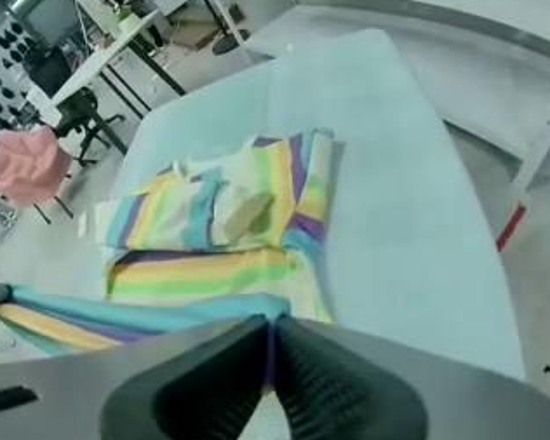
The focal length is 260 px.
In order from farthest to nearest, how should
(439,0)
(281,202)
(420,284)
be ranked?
(439,0)
(281,202)
(420,284)

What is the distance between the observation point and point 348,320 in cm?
24.5

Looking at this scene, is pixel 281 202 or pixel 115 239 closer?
pixel 281 202

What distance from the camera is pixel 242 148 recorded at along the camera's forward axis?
0.397 metres

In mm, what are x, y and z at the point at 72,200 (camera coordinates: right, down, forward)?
(-1873, -137, 2073)

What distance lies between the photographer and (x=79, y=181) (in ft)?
7.174

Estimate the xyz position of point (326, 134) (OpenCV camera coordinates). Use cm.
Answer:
(6.7, -11.0, 32.7)

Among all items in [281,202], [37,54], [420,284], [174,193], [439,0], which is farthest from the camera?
[37,54]

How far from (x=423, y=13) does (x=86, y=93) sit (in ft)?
9.106

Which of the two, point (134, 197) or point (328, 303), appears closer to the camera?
point (328, 303)

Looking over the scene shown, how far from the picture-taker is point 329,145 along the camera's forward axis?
0.326 meters

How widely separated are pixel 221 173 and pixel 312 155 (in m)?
0.147

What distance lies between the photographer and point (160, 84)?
244.8cm

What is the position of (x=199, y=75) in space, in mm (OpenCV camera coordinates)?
(-699, -1320, 2148)

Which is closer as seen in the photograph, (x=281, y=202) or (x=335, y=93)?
(x=281, y=202)

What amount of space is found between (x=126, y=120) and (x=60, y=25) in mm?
3018

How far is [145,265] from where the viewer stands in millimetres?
367

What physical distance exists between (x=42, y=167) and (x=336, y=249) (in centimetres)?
252.7

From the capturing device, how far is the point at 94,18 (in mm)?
2899

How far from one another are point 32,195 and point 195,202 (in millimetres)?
2378

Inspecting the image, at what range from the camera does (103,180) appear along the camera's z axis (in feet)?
6.441

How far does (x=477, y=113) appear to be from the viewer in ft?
2.502

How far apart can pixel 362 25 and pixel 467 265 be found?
1.588 m
